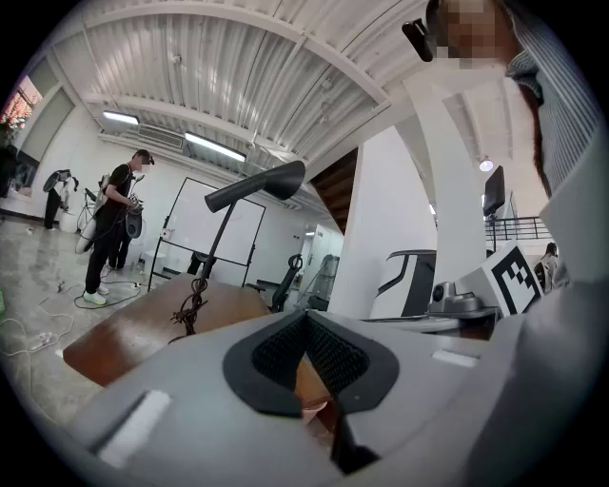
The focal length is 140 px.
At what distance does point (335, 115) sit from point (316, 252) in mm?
3185

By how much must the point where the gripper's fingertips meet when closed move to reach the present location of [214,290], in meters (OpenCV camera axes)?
(-0.615, 0.271, 0.739)

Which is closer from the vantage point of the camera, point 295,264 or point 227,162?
point 295,264

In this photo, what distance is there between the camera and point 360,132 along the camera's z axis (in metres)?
1.46

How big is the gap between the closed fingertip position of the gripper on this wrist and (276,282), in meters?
3.90

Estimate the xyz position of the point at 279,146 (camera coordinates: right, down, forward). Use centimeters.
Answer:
(-45.2, -170.5, 224.0)

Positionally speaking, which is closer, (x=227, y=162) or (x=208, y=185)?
(x=208, y=185)

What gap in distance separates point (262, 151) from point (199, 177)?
1.80 meters

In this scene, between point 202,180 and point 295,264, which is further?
point 202,180

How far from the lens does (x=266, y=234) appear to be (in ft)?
12.18

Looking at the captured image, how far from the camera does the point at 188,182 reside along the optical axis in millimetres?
1521

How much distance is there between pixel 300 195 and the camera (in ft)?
11.49

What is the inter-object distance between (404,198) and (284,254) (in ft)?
10.13

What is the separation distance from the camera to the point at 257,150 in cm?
246.6

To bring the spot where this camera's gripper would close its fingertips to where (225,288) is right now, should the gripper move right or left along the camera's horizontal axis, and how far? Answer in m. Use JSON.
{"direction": "left", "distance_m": 0.604}

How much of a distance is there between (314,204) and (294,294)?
2508 mm

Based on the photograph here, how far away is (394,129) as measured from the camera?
2.15 meters

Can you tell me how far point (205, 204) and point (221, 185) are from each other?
189.9 cm

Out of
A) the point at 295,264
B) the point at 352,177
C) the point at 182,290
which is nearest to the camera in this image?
the point at 182,290

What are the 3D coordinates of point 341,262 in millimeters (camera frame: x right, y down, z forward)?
(345, 196, 1339)

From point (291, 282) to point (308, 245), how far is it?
2.96m

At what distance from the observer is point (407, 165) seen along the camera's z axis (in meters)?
2.21

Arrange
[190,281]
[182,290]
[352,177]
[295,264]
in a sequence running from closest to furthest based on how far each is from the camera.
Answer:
[182,290] → [190,281] → [295,264] → [352,177]

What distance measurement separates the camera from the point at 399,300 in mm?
999

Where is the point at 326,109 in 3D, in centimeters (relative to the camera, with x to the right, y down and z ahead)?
(28.0, -169.6, 143.9)

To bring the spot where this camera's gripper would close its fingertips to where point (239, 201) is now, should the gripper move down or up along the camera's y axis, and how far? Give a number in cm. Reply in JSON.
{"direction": "up", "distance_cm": 63.1}

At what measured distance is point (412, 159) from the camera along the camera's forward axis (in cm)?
243.2
